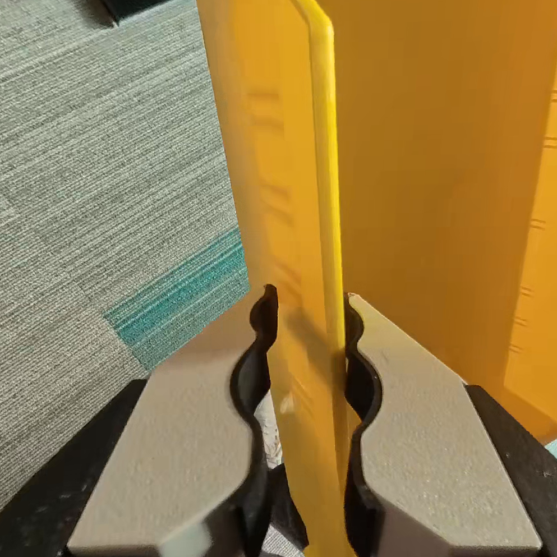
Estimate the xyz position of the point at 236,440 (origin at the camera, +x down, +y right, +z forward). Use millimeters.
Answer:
(29, -7, 78)

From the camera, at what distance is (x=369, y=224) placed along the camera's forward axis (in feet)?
0.710

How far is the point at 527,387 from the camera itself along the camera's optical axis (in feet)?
0.922

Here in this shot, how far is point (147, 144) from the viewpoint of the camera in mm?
1138

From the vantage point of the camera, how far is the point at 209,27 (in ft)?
0.515

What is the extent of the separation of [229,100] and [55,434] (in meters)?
1.008

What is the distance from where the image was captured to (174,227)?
3.675 ft

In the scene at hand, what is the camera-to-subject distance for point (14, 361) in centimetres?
97.0

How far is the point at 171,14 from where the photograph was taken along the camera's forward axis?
1.212 meters

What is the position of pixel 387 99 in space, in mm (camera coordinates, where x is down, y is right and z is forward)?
(-73, 48, 200)

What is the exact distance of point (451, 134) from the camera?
0.218m

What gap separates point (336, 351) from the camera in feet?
0.369

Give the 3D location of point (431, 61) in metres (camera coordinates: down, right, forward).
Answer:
(-0.090, 0.067, 0.202)
